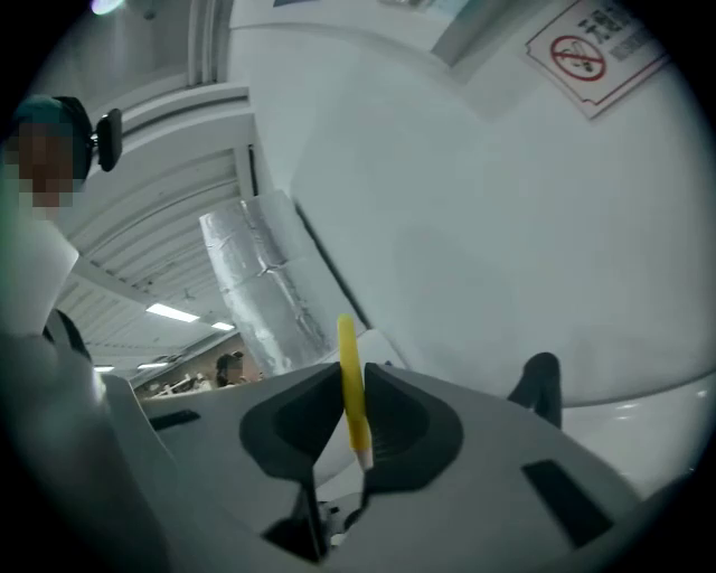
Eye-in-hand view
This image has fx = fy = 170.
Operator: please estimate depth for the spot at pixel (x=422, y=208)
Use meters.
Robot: Estimated at 0.268 meters.
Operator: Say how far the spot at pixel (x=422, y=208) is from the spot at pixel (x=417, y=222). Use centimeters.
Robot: They're about 2.6 centimeters apart.
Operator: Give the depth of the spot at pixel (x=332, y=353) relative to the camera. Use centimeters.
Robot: 51.2 centimeters, roughly.
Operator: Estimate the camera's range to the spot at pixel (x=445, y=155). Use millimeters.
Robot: 196 millimeters or so.
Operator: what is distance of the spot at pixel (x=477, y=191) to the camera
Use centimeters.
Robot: That's 18.9 centimeters.
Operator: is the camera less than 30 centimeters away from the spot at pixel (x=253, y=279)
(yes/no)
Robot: no
